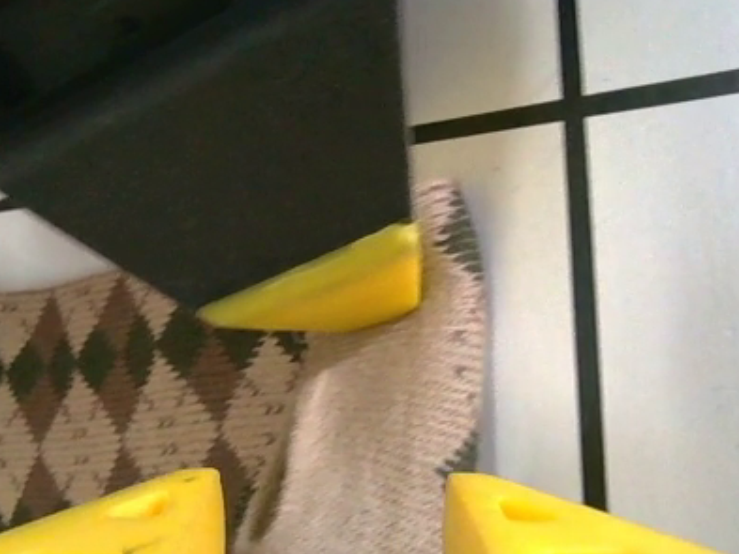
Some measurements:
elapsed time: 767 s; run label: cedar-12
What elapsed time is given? The elapsed time is 767 s.
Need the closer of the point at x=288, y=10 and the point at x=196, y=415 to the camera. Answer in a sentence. In this photo, of the point at x=288, y=10 and the point at x=196, y=415, the one closer to the camera is the point at x=288, y=10.
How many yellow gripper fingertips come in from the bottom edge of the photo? There are two.
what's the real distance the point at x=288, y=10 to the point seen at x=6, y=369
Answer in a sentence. The Euclidean distance from the point at x=288, y=10 to the point seen at x=6, y=369 measures 14.9cm.
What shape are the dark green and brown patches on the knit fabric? They are diamond-shaped.
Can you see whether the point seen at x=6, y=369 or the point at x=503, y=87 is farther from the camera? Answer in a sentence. Measured from the camera, the farther of the point seen at x=6, y=369 and the point at x=503, y=87 is the point seen at x=6, y=369.
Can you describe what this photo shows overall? A patterned knit fabric item lies on a pale tiled floor, partly folded over. A large dark object covers the upper left, with a yellow piece at its corner. Two yellow gripper fingertips poke in from the bottom edge.
